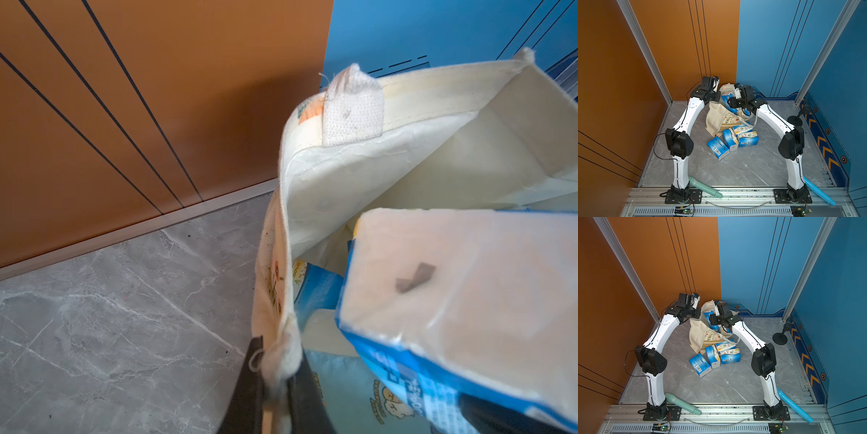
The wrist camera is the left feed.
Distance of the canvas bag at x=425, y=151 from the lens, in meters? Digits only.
0.196
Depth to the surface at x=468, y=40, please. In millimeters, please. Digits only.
336
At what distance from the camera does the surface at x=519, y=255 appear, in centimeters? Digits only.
8.0
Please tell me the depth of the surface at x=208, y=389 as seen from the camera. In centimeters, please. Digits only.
31.4
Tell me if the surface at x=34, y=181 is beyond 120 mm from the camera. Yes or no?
yes
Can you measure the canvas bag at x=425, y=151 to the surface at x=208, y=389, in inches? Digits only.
14.0
